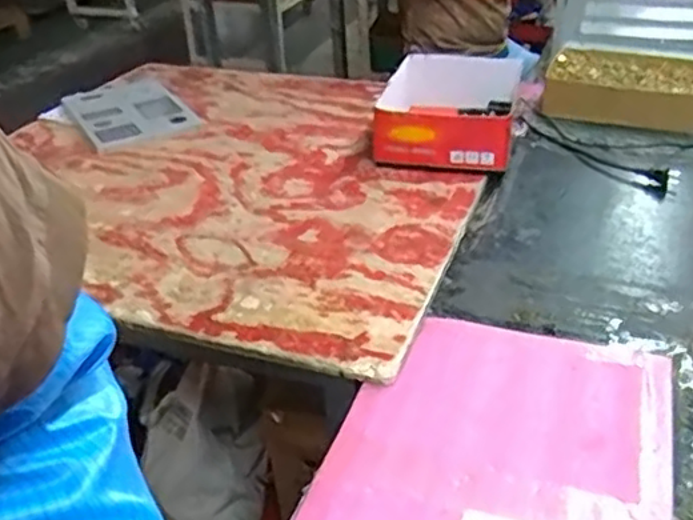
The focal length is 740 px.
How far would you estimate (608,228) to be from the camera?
0.981 metres

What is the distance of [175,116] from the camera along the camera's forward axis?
4.384 ft

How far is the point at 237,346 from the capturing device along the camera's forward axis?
2.570 ft

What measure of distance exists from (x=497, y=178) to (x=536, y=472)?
1.822ft

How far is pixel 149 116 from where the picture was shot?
135.1 centimetres

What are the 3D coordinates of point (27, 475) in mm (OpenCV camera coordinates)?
(-141, 95, 336)

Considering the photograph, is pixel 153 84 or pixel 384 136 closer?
pixel 384 136

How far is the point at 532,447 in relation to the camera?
64.7 cm

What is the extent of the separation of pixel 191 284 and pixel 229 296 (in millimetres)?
58

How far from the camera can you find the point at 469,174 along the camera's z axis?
1.082m

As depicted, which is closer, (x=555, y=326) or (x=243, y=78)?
(x=555, y=326)

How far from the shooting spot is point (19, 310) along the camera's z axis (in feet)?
0.940

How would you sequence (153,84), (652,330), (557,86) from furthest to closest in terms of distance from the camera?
(153,84)
(557,86)
(652,330)

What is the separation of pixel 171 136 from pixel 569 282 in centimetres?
73.7

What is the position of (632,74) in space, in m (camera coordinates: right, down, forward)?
(0.507, -0.330, 1.299)

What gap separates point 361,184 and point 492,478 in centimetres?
55.7

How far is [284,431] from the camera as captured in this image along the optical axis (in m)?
1.051

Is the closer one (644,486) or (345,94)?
(644,486)

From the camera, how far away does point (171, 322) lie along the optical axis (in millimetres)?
827

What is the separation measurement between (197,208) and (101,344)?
71.7 centimetres

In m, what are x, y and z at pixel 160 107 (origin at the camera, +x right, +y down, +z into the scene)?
(-0.345, -0.284, 1.396)

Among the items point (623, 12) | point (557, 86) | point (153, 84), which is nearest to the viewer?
point (557, 86)

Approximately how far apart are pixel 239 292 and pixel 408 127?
0.388 metres
